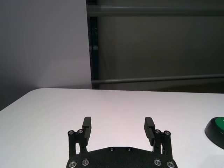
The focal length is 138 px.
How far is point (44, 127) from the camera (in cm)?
34.3
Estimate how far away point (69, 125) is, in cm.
35.1
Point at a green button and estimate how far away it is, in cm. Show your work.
Location: (216, 127)
Edges: (214, 117), (214, 143)
Size in pixels = 143 - 117 = 26 px
True size ≈ 6.0 cm
Distance from the camera = focal length * true size / size in pixels = 138 * 6.0 / 26 = 31.8 cm
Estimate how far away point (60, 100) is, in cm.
47.9
